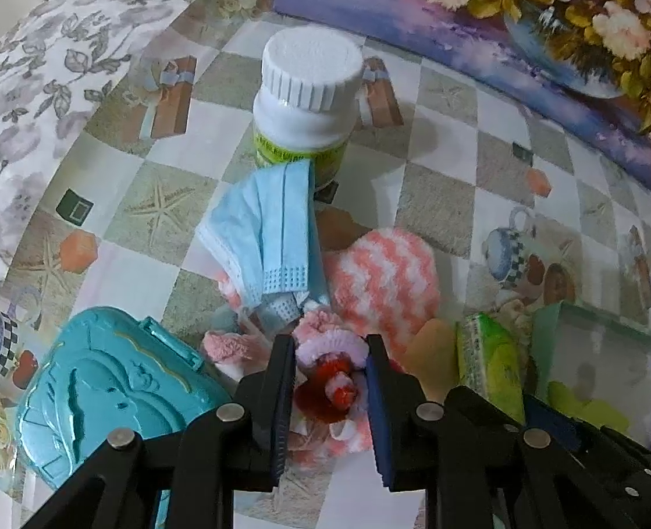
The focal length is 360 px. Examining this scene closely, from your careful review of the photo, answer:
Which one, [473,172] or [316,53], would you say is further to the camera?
[473,172]

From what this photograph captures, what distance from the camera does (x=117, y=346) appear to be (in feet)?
0.363

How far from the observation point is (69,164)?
0.203 m

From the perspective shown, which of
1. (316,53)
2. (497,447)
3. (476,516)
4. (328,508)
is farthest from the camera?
(328,508)

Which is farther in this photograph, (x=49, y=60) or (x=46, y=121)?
(x=49, y=60)

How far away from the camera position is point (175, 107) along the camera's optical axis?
0.250m

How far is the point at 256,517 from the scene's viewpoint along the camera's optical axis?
0.554ft

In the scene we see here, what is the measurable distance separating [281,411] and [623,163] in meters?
0.501

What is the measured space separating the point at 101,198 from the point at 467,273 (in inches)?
10.56

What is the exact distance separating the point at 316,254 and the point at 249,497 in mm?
147

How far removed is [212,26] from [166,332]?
1.022 ft

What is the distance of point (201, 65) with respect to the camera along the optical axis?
26.9 centimetres

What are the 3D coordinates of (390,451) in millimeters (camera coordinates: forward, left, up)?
(70, -14, -41)

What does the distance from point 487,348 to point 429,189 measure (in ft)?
0.435

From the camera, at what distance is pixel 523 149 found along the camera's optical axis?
11.72 inches

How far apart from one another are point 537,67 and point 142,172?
391 millimetres

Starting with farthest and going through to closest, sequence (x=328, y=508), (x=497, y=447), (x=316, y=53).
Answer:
(x=328, y=508) → (x=316, y=53) → (x=497, y=447)

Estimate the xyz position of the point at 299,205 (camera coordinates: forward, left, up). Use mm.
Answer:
(172, 13, 28)

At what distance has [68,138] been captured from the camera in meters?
0.228

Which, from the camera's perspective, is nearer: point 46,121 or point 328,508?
point 328,508

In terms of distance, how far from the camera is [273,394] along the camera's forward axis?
3.35 inches

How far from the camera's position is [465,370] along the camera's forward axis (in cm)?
18.1

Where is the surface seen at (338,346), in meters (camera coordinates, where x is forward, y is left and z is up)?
(0.106, -0.004, -0.025)
